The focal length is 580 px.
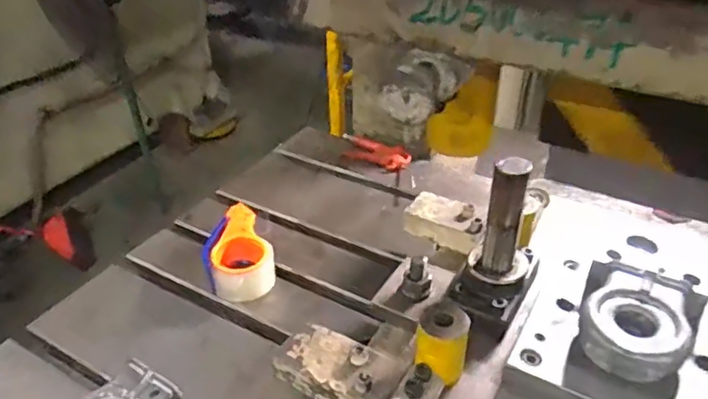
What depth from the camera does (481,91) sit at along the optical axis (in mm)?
413

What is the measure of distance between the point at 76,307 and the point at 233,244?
0.234m

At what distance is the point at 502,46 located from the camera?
320mm

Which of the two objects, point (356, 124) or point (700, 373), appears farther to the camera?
point (356, 124)

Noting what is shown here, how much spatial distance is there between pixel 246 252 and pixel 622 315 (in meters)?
0.513

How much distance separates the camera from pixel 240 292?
0.838 m

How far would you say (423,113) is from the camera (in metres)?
0.333

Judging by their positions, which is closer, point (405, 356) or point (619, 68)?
point (619, 68)

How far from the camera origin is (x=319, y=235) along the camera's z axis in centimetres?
94.7

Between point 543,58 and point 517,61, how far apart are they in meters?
0.014

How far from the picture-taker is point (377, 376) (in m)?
0.627

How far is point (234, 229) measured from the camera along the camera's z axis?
0.872m

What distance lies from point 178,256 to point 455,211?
17.72 inches

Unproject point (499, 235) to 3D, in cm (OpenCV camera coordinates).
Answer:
(16.0, 4.0, 63.5)

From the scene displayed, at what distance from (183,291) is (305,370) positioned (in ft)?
1.009

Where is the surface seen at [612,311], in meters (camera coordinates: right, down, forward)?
(0.264, 0.115, 0.589)

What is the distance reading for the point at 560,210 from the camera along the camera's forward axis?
1.016 meters

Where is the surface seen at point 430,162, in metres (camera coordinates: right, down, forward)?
(0.153, -0.074, 1.148)

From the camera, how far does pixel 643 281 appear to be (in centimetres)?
61.7

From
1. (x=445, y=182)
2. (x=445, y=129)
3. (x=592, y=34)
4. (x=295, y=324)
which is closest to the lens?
(x=592, y=34)

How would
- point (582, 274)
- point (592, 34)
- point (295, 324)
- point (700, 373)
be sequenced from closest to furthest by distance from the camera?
point (592, 34), point (700, 373), point (582, 274), point (295, 324)

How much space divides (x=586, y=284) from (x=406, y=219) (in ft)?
0.962

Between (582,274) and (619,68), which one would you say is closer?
(619,68)
